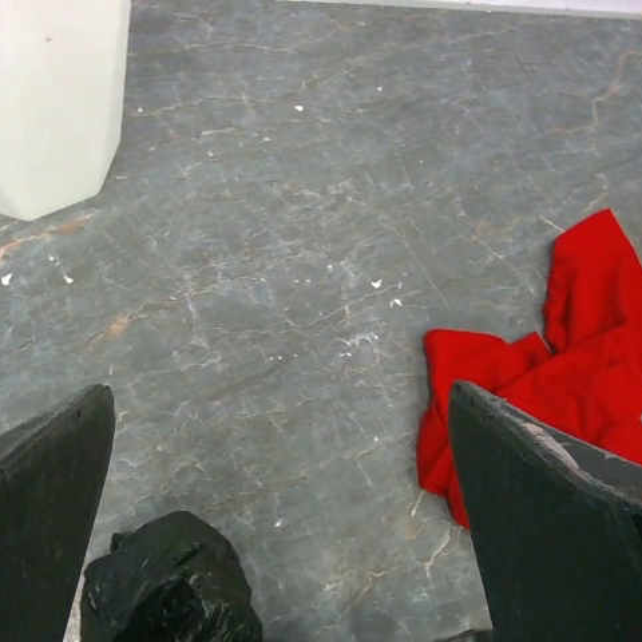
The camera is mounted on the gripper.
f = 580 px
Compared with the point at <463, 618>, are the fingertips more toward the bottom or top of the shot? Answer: top
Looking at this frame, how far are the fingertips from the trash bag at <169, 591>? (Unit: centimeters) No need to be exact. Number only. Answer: 23
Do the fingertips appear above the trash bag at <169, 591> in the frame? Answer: yes
